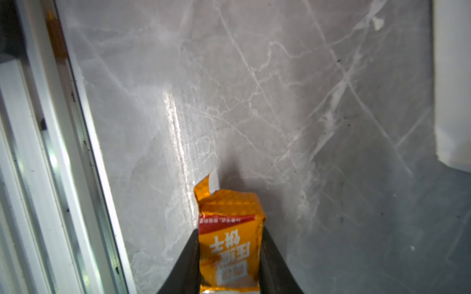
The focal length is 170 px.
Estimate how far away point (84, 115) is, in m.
0.13
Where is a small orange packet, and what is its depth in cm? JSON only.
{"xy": [233, 217], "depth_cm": 7.8}
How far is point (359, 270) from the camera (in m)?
0.11
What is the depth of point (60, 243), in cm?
13.4
